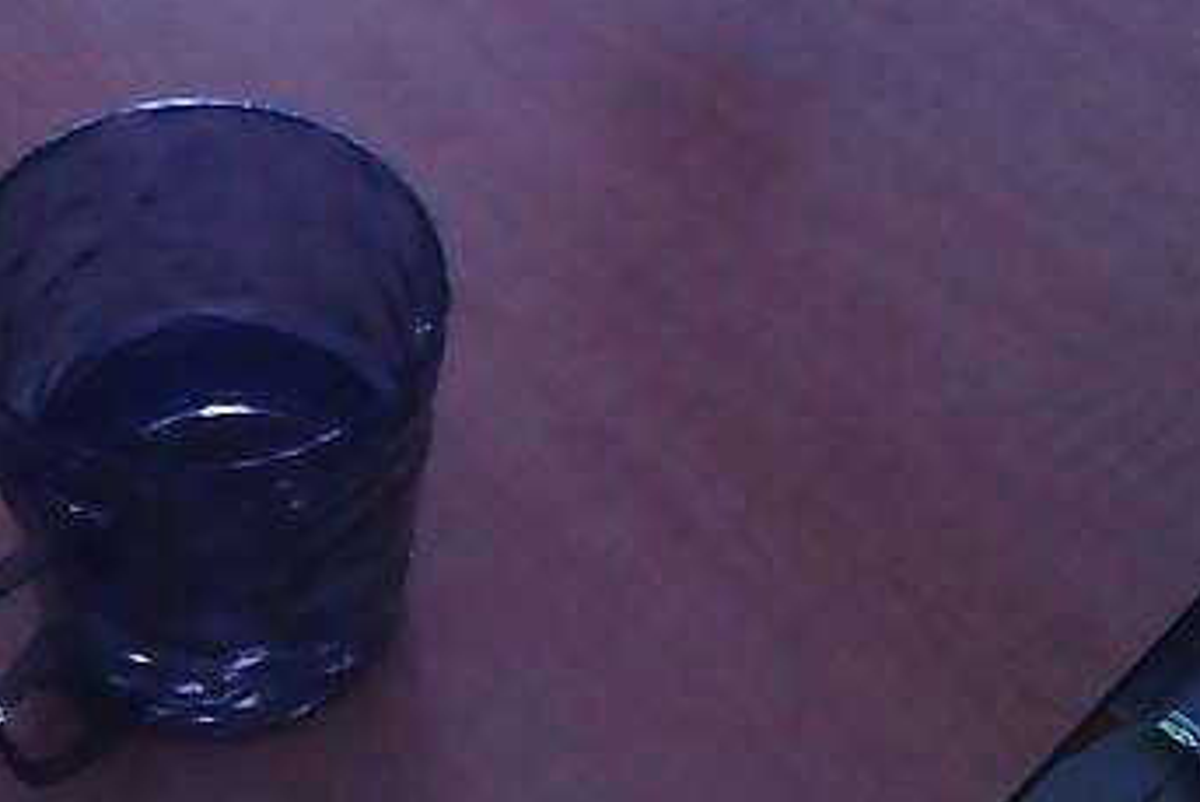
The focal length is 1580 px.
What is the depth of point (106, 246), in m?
0.287
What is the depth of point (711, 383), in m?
0.369
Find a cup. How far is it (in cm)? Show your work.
Pixel: (194, 288)
Opposite edges: (69, 773), (278, 108)
Size in the image = √((278 − 69)² + (773 − 108)²) = 697 px
Real size ≈ 13.0 cm
Depth = focal length × real size / size in the image = 1580 × 13.0 / 697 = 29.5 cm
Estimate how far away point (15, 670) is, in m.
0.300
